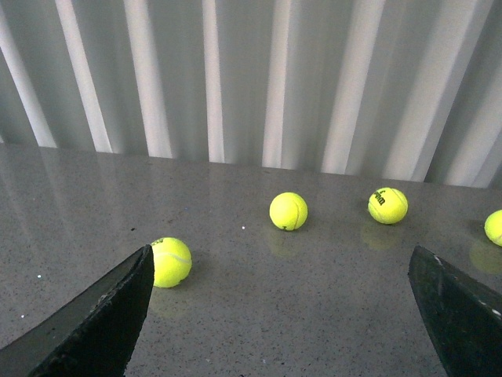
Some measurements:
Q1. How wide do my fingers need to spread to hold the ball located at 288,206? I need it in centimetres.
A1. 6.3cm.

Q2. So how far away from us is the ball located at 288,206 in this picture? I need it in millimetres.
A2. 528mm.

